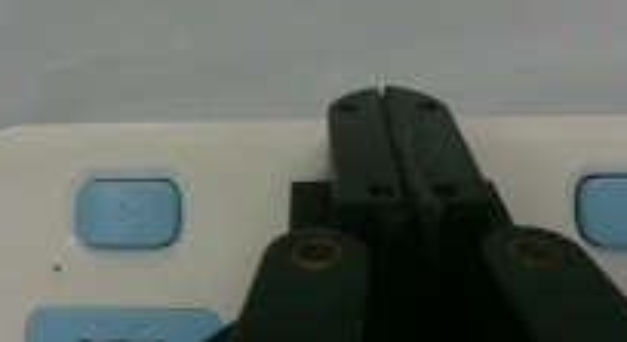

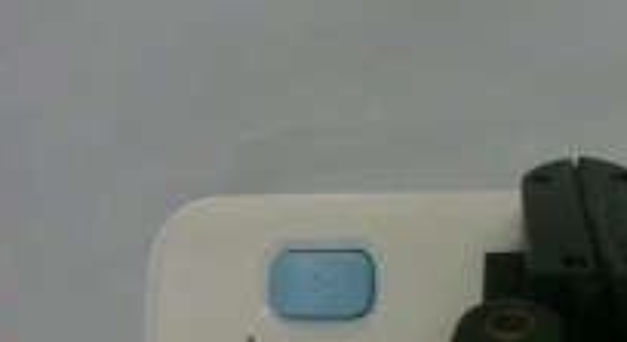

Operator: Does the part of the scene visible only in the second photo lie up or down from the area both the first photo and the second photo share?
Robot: up
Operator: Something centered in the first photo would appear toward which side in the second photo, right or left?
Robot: right
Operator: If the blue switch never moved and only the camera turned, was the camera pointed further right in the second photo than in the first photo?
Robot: no
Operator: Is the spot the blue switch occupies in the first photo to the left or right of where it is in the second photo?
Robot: left
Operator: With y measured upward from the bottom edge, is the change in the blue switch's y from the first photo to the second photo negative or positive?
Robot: negative
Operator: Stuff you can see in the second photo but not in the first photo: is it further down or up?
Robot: up
